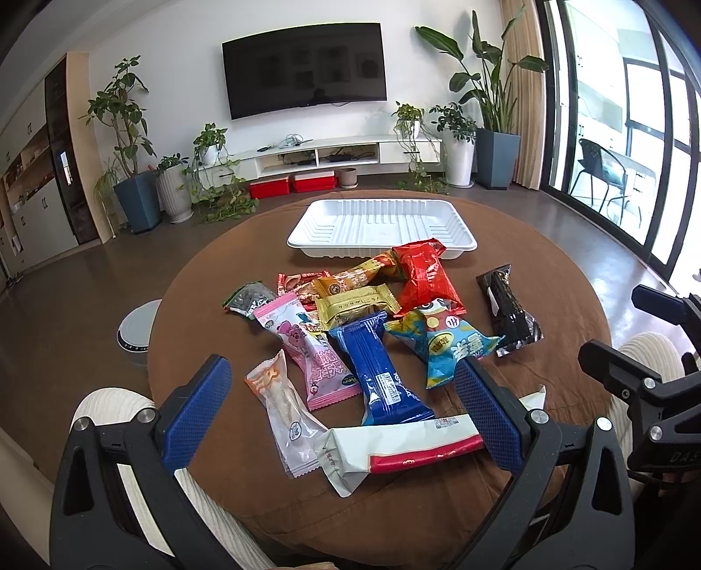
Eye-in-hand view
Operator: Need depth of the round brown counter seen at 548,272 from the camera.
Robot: 0.32 meters
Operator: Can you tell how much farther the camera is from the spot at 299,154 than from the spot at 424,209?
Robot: 1.57 meters
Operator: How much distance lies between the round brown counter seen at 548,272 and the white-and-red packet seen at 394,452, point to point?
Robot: 0.35 meters
